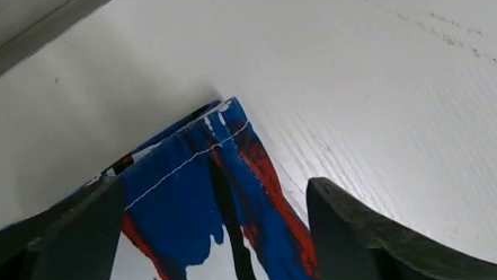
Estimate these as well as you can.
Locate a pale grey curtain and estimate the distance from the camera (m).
No pale grey curtain visible.
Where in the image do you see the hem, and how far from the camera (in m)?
(186, 147), 0.209 m
